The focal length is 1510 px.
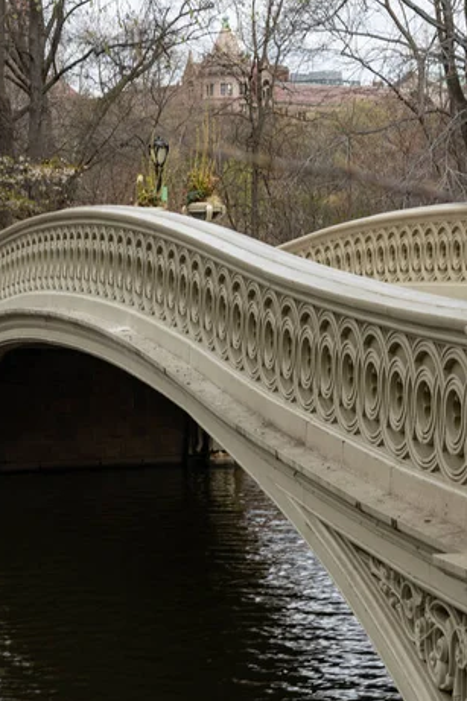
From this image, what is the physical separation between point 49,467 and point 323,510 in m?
13.8

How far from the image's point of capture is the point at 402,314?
539cm

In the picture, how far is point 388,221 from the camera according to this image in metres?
14.6

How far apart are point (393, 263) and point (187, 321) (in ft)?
18.7

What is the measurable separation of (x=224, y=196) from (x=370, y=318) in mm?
23627

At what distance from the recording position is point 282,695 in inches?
363

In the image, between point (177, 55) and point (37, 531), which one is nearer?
point (37, 531)

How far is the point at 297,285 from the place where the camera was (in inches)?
269

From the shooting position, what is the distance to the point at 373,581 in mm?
5695

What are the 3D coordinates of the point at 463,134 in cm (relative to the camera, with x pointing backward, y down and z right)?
(-1922, -273, 291)

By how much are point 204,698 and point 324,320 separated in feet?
11.4

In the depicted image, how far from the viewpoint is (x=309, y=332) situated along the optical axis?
6804mm

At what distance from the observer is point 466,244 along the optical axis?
1312cm

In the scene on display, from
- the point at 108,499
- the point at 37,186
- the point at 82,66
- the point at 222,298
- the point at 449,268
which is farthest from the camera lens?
the point at 82,66

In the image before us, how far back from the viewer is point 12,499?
17452 millimetres

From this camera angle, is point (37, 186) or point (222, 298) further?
point (37, 186)

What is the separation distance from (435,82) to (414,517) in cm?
1701

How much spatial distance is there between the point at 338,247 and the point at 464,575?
1196 centimetres

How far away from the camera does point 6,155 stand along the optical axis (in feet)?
76.9

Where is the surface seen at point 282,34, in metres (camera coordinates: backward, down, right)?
(-25.29, -5.25, 0.81)

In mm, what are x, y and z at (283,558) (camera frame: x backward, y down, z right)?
(-13763, 1899, 457)

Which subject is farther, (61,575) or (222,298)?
(61,575)

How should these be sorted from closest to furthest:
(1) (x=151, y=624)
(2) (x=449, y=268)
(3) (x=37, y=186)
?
(1) (x=151, y=624) → (2) (x=449, y=268) → (3) (x=37, y=186)
